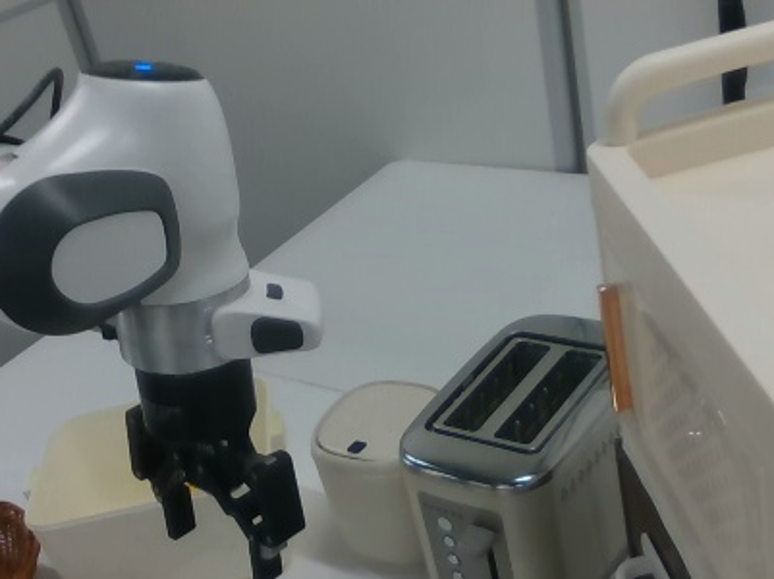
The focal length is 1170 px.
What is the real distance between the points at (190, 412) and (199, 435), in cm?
1.8
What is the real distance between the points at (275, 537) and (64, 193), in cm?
26.5
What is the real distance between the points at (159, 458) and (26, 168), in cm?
29.3
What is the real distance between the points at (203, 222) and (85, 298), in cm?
9.1
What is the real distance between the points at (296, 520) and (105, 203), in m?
0.255
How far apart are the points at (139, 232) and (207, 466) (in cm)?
19.4
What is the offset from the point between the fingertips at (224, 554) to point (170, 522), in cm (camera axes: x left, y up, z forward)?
4.0, 2.2, 1.3
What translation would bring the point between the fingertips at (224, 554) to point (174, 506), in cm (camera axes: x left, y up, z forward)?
3.7, 3.3, 1.2
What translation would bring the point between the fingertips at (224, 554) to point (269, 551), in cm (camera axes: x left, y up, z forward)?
-3.5, 1.0, -5.3
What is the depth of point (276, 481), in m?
0.745
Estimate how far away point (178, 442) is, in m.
0.744
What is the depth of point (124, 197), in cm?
62.1
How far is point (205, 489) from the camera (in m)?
0.789
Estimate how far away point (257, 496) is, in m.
0.747
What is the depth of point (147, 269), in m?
0.640
